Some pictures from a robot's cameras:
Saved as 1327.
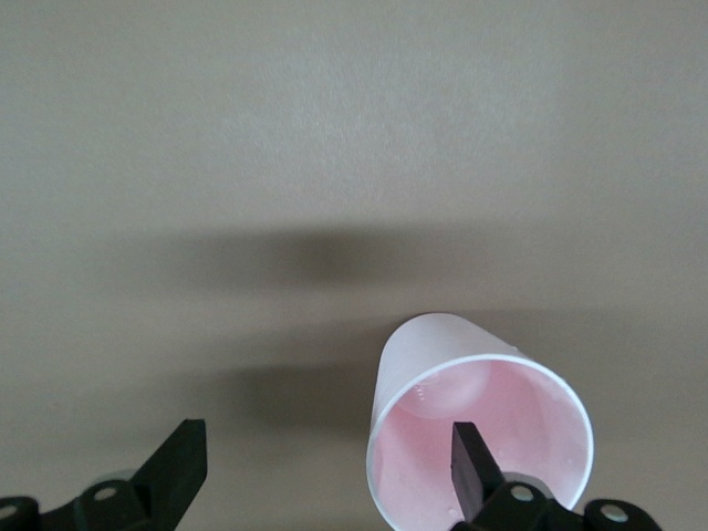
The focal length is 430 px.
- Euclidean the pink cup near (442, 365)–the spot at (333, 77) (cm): 13.5
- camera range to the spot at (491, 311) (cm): 21.5
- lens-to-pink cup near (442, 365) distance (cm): 13.6
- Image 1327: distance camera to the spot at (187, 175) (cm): 19.7
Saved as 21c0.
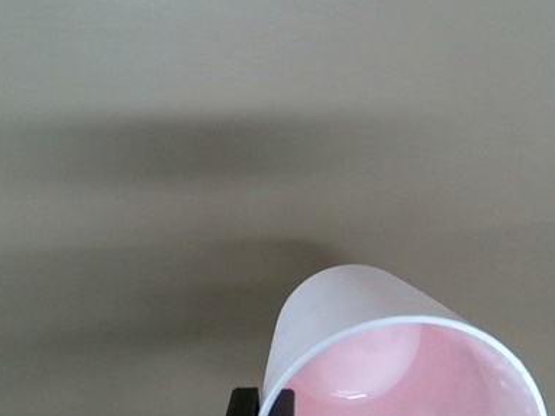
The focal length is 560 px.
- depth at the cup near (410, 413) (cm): 19.7
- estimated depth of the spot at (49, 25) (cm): 23.6
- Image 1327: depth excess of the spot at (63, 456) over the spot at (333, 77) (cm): 3.0
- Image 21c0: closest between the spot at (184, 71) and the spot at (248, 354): spot at (184, 71)
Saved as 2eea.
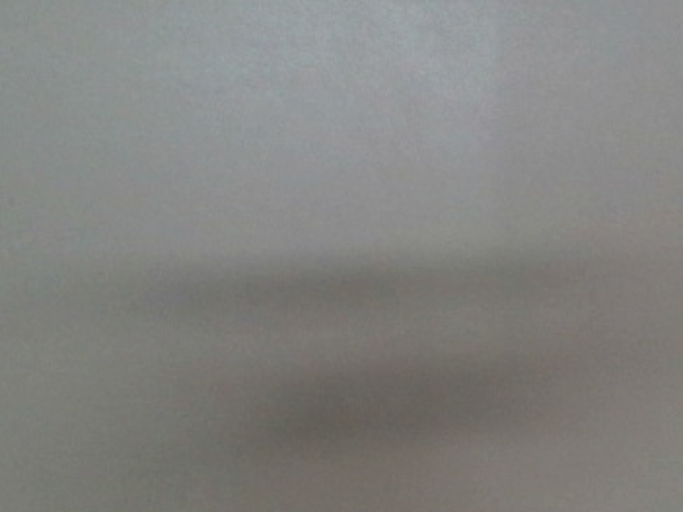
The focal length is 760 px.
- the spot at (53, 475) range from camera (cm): 54.3
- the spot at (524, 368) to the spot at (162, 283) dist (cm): 25.2
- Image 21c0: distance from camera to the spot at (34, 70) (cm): 23.9
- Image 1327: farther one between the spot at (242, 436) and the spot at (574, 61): spot at (242, 436)
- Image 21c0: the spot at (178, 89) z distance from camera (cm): 24.9
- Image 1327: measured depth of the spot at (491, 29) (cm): 19.0
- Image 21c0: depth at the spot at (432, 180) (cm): 27.7
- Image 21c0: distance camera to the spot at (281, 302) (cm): 28.2
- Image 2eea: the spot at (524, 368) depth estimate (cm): 51.8
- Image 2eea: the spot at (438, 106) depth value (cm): 49.3
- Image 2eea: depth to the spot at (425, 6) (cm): 48.4
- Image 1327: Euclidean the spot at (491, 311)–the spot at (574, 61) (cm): 12.2
